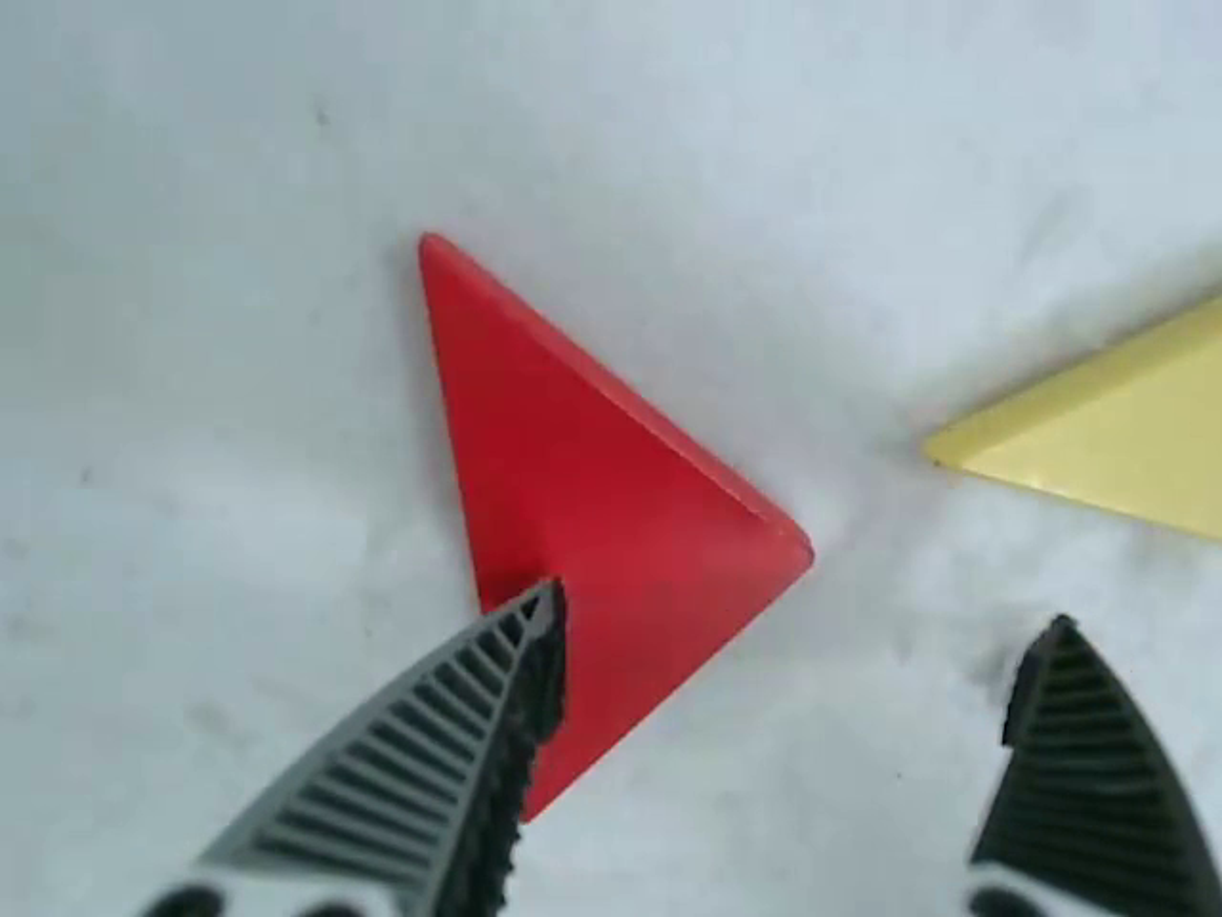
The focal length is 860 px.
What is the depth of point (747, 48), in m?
0.10
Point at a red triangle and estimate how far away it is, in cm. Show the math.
Position in the image: (587, 491)
Edge pixels: (468, 527), (729, 470)
Apparent size = sqrt((729 - 468)**2 + (527 - 470)**2) = 267 px
True size ~ 3.8 cm
Distance = focal length * true size / apparent size = 860 * 3.8 / 267 = 12.2 cm
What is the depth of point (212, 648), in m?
0.14
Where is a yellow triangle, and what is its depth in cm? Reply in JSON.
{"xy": [1117, 434], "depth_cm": 11.5}
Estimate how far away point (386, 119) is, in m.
0.11
